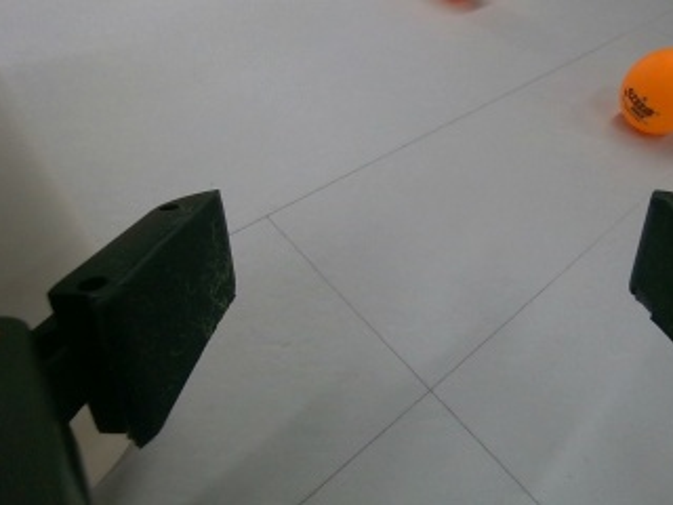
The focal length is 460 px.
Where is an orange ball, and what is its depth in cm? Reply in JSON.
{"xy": [667, 81], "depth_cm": 20.8}
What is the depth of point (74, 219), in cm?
16.2
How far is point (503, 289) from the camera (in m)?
0.160
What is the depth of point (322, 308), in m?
0.148
